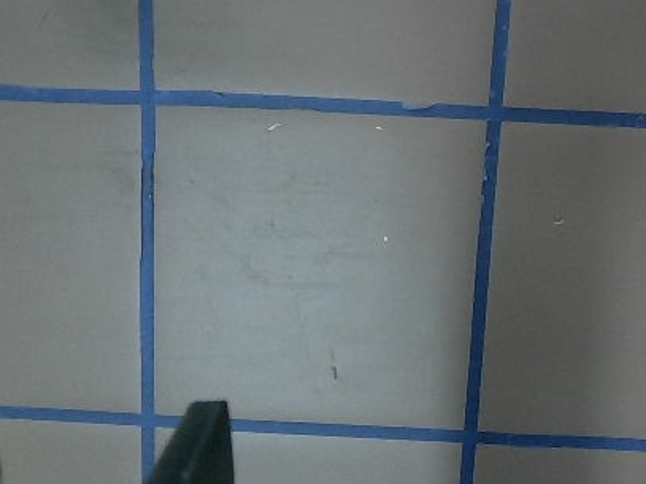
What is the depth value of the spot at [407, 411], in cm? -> Approx. 54.5 centimetres.
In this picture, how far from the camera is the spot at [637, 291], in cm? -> Approx. 51.1 centimetres.
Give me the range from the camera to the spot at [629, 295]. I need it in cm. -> Approx. 51.2 centimetres.
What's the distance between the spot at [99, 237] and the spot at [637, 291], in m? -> Approx. 0.385 metres.
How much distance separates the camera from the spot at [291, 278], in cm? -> Approx. 53.6 centimetres.
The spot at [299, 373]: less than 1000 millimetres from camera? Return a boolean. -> True
